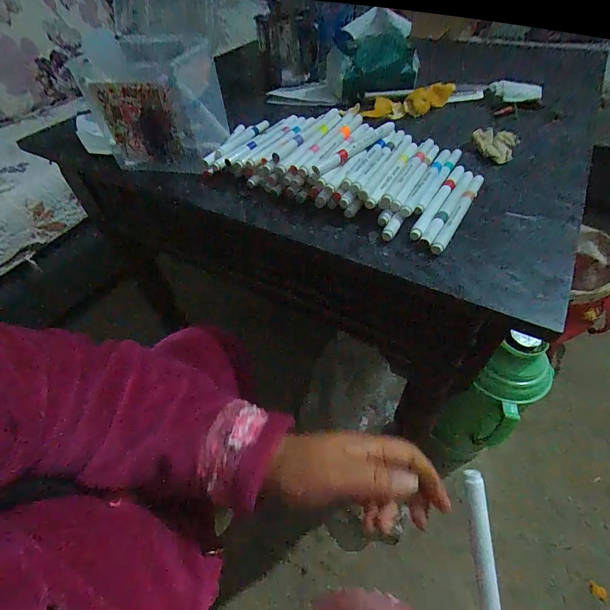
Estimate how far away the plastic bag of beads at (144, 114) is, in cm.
39.4
